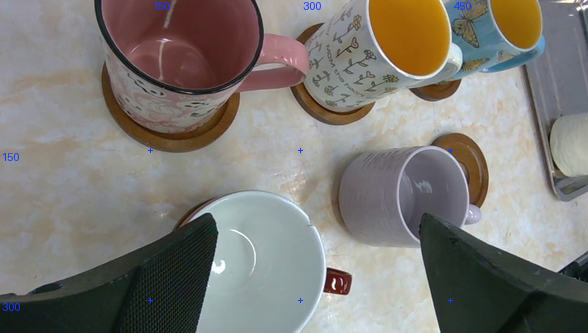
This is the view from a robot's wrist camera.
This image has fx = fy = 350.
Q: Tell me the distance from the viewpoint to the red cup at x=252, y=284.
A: It's 294 mm away.
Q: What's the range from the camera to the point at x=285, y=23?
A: 368 mm, roughly.
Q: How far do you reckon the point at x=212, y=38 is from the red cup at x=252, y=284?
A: They're about 199 mm apart.
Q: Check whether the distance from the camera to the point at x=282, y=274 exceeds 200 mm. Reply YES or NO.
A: YES
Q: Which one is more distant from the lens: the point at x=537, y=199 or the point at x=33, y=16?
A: The point at x=537, y=199 is deeper.
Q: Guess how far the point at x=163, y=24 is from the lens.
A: That's 278 mm.
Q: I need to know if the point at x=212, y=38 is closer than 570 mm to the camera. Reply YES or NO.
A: YES
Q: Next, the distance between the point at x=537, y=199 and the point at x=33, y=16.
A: The distance is about 642 mm.
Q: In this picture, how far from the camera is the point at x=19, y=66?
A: Somewhere near 274 mm.
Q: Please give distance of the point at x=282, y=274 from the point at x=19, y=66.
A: Best guess: 250 mm.
